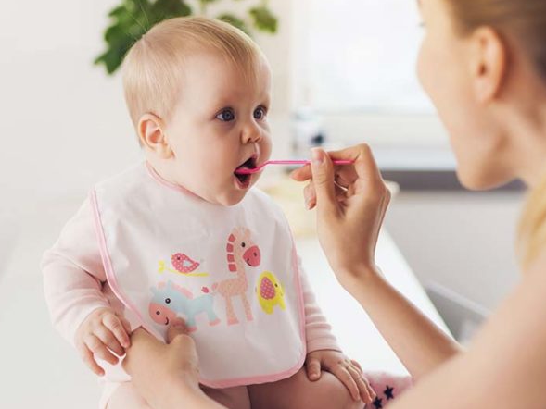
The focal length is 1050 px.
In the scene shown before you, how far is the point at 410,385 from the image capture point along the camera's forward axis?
1201 mm

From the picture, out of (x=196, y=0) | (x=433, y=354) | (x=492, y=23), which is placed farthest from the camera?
(x=196, y=0)

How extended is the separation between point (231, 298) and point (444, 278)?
159 cm

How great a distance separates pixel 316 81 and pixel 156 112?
1646 millimetres

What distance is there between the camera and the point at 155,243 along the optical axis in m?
1.11

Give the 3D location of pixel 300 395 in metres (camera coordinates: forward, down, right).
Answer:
(1.12, 0.20, 0.03)

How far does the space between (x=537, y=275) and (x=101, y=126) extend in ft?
5.56

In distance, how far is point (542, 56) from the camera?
2.56 ft

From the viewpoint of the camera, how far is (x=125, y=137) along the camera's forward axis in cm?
232

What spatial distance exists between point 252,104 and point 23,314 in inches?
24.9

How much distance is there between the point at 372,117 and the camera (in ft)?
9.02

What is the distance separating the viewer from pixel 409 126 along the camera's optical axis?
276 centimetres

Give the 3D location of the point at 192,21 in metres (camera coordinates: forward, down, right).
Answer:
(1.12, -0.20, -0.09)

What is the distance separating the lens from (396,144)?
278cm

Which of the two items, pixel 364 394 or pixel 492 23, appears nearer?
pixel 492 23

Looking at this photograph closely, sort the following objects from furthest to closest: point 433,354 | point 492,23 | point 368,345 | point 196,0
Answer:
1. point 196,0
2. point 368,345
3. point 433,354
4. point 492,23

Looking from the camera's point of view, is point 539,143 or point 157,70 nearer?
point 539,143

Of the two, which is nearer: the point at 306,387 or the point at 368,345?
the point at 306,387

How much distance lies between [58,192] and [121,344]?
1.38 m

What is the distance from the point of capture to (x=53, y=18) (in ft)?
7.45

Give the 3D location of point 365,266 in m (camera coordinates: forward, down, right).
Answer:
(1.07, 0.06, 0.09)

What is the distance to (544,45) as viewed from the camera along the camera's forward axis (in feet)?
2.53

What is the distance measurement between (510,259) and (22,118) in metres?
1.23
